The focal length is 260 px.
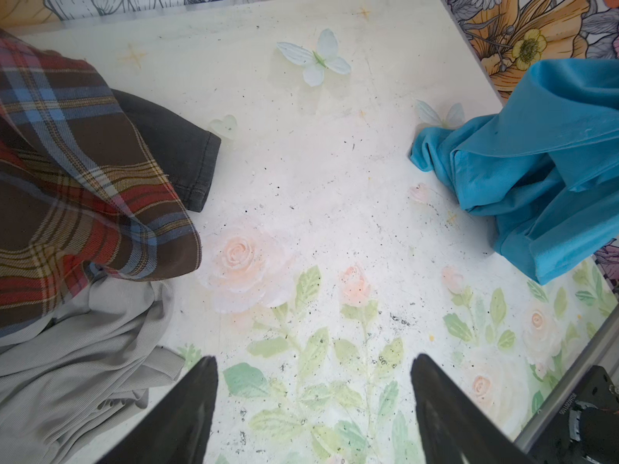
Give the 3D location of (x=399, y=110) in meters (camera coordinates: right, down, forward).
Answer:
(0.150, -0.190, 0.423)

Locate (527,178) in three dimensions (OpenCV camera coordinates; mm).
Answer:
(292, -67, 337)

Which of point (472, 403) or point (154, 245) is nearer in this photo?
point (472, 403)

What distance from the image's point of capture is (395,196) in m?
0.39

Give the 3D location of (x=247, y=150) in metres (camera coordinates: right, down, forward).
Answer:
(-0.081, -0.100, 0.340)

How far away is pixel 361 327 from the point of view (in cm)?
33.1

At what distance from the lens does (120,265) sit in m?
0.19

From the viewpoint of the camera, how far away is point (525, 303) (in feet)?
1.34

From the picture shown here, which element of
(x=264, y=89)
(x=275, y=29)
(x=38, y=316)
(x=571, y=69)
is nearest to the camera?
(x=38, y=316)

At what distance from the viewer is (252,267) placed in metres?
0.31

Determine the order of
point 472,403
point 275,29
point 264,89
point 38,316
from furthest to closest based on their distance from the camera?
point 275,29 > point 264,89 > point 38,316 > point 472,403

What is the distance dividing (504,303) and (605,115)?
27.3 cm

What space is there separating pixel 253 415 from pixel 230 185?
24.3 centimetres

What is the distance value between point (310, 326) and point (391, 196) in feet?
0.69

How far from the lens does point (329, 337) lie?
31.8cm

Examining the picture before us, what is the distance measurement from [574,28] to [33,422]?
0.85m

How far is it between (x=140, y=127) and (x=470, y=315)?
0.48m

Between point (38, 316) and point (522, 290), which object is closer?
point (38, 316)

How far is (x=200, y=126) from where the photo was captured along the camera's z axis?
330 mm

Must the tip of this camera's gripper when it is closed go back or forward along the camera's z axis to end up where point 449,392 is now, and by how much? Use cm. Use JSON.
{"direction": "back", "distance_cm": 2.2}

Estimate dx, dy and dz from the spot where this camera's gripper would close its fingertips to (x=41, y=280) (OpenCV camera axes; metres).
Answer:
(-0.176, -0.019, 0.079)

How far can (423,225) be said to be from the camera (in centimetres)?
38.8

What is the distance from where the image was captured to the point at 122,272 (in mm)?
199

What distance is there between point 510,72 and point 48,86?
739 mm

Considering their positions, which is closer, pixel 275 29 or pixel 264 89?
pixel 264 89

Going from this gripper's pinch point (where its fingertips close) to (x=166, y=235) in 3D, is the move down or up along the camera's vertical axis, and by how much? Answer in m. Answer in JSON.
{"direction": "up", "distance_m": 0.045}

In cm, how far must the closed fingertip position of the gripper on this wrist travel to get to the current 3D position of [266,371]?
22.5
